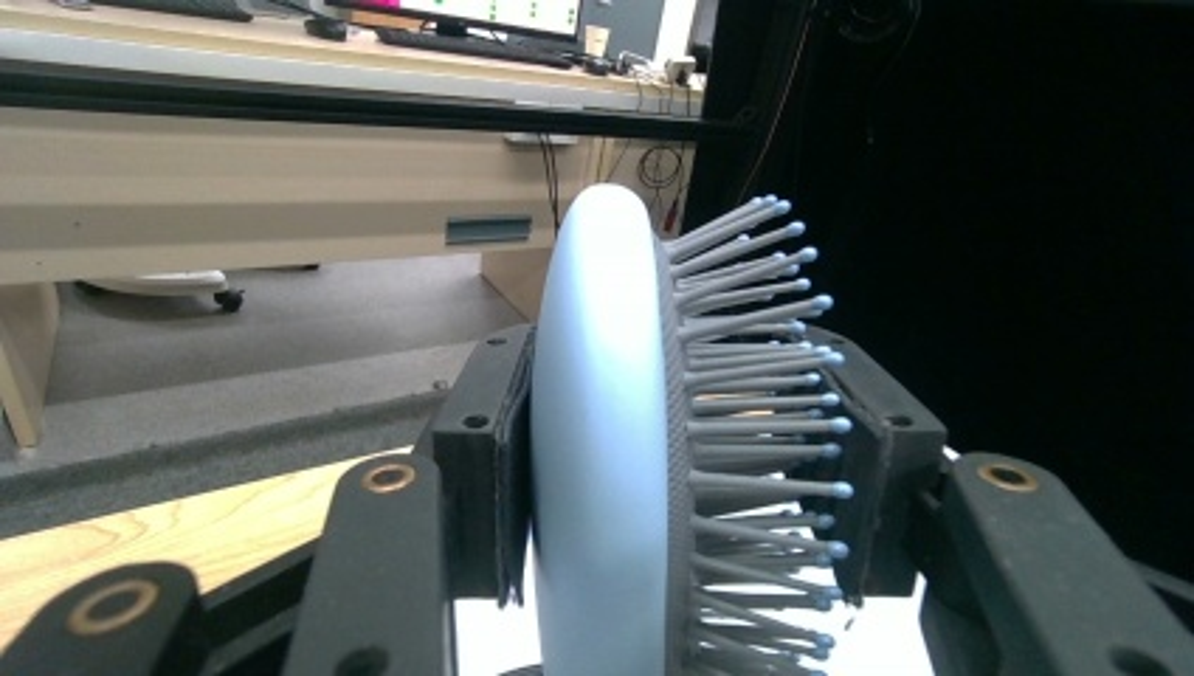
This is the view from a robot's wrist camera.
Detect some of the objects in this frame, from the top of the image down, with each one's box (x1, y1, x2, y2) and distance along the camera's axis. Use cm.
office desk: [0, 0, 701, 448], 100.3 cm
paper cup: [586, 25, 608, 56], 178.2 cm
black keyboard: [375, 28, 572, 70], 135.5 cm
office chair base: [79, 270, 242, 313], 159.7 cm

